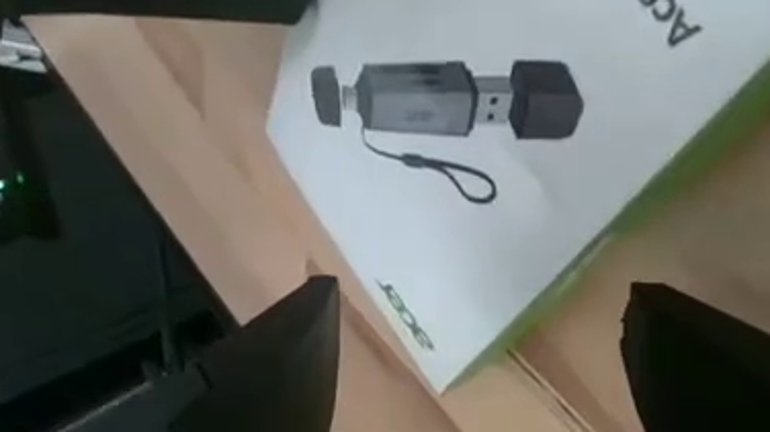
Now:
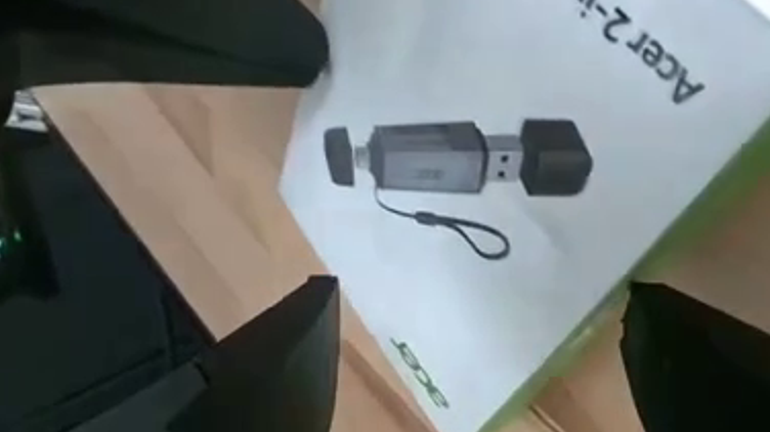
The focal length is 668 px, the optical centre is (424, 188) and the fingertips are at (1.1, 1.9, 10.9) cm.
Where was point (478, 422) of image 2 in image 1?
[459, 366]
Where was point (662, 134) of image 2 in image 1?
[656, 77]
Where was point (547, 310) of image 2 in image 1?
[531, 253]
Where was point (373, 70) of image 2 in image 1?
[362, 7]
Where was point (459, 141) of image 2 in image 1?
[448, 82]
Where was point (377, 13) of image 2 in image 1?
out of view
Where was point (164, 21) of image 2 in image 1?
out of view
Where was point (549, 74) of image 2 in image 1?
[542, 15]
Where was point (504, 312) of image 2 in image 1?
[489, 255]
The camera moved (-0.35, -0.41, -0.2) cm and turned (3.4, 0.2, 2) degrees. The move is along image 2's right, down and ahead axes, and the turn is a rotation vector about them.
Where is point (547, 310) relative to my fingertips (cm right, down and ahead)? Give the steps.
Same point in image 1: (531, 253)
Lens distortion: small
Without the rotation = (531, 253) rotated by (-3.4, -0.2, -2) degrees = (532, 289)
Parallax in y = 289 − 310 = -21 px
Pixels from centre = 289 − 188 = 101 px
Depth = (focal length × move down − pixels from centre × move ahead) ÷ parallax = (668 × (-0.41) − 101 × (-0.2)) ÷ (-21) = (-273.88 − (-20.2)) ÷ (-21) = -253.68 ÷ (-21) = 12.1 cm
Right of the camera = (x − centre x) × depth ÷ focal length = (547 − 424) × 12.1 ÷ 668 = 2.2 cm
Down from the camera = (y − centre y) × depth ÷ focal length = (310 − 188) × 12.1 ÷ 668 = 2.2 cm
From the fingertips = (right, down, depth) − fingertips = (2.2, 2.2, 12.1) − (1.1, 1.9, 10.9) = (1.1, 0.3, 1.2) cm
Between the fingers? maybe
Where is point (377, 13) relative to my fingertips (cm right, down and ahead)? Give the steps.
Same point in image 1: out of view, so can't triangulate
Estimated depth ≈ 12.9 cm
Right of the camera = (x − centre x) × depth ÷ focal length = (377 − 424) × 12.9 ÷ 668 = -0.9 cm
Down from the camera = (y − centre y) × depth ÷ focal length = (13 − 188) × 12.9 ÷ 668 = -3.4 cm
From the fingertips = (right, down, depth) − fingertips = (-0.9, -3.4, 12.9) − (1.1, 1.9, 10.9) = (-2.0, -5.3, 2.0) cm
Between the fingers? no
